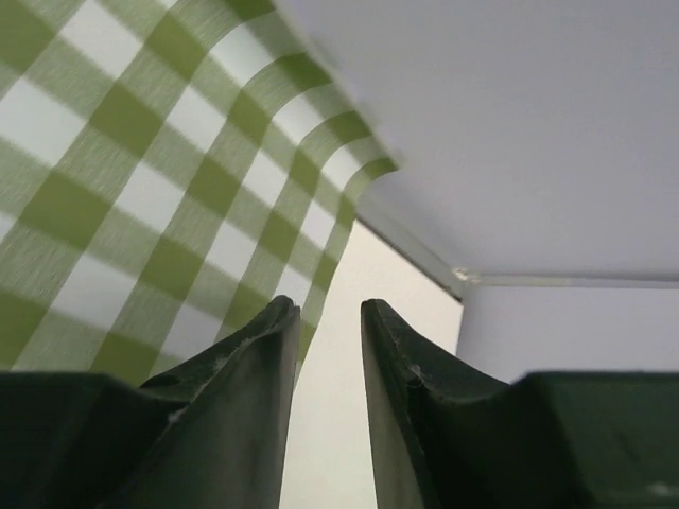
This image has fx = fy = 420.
Question: How far off is the surface at (x=661, y=420) from the surface at (x=671, y=90)? Give it in millimetres.
Answer: 230 mm

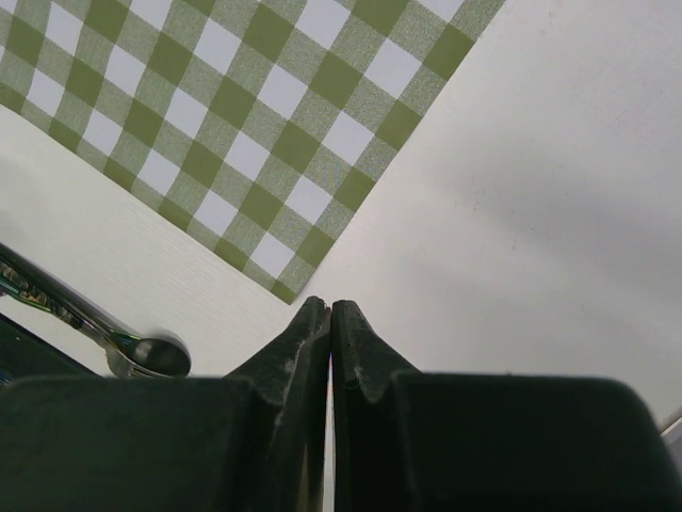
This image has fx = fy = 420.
Question: How far off is the surface at (x=315, y=292) from the surface at (x=376, y=17)? Give it in millimetres.
Answer: 179 mm

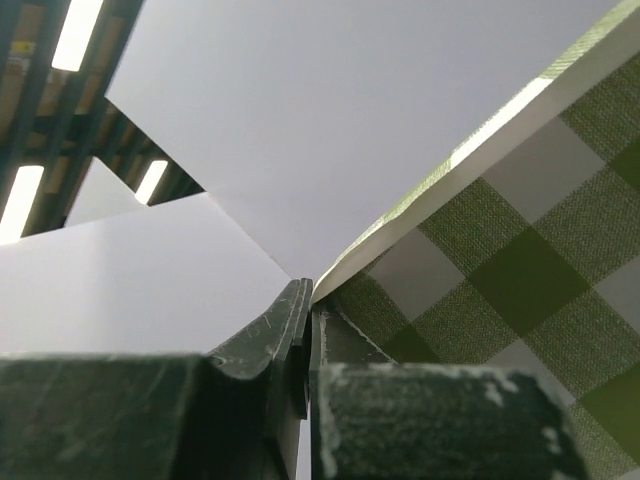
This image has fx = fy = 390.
Question: How far off is the surface at (x=30, y=304) from the surface at (x=117, y=314)? Give it in millimetres.
Answer: 87 mm

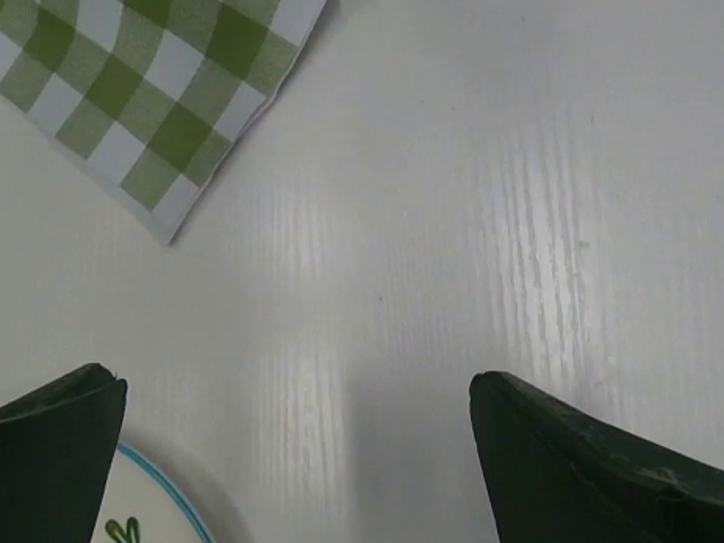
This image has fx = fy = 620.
Question: How far off is the surface at (x=5, y=324) from the surface at (x=709, y=401)? Give it in millimetres.
Answer: 289 mm

